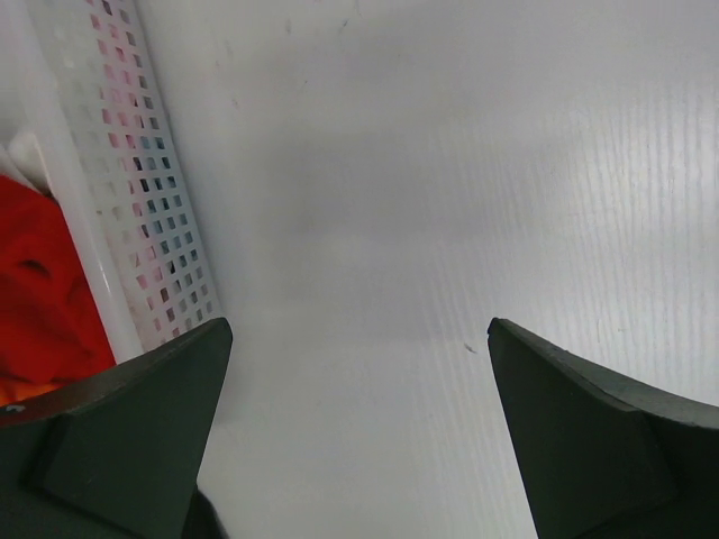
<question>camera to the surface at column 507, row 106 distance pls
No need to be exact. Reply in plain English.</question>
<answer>The camera is separated from the surface at column 507, row 106 by 0.20 m.</answer>
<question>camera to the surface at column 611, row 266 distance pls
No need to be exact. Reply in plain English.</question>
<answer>The camera is separated from the surface at column 611, row 266 by 0.21 m.</answer>
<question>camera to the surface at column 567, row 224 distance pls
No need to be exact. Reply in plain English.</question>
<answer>The camera is separated from the surface at column 567, row 224 by 0.21 m.</answer>
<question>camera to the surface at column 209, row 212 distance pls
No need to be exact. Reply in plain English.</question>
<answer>The camera is separated from the surface at column 209, row 212 by 0.27 m.</answer>
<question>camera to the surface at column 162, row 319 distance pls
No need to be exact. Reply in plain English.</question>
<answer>The camera is separated from the surface at column 162, row 319 by 0.21 m.</answer>
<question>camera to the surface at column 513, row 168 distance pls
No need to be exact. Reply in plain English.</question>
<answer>The camera is separated from the surface at column 513, row 168 by 0.21 m.</answer>
